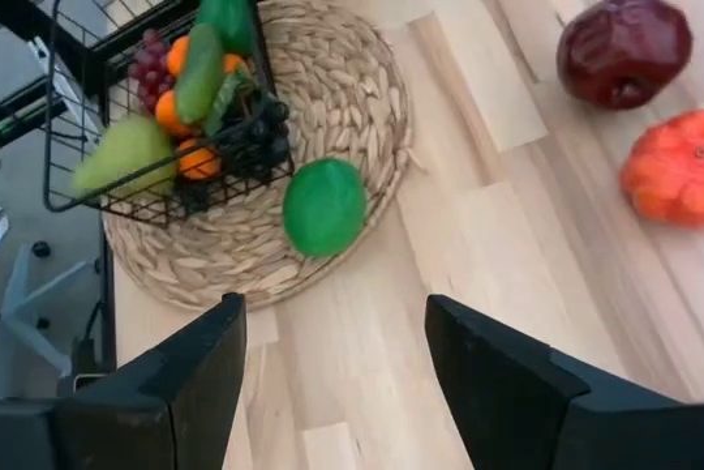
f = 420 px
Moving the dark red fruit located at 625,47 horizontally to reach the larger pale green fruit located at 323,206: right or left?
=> Left.
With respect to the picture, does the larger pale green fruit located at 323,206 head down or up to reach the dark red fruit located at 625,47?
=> Up.
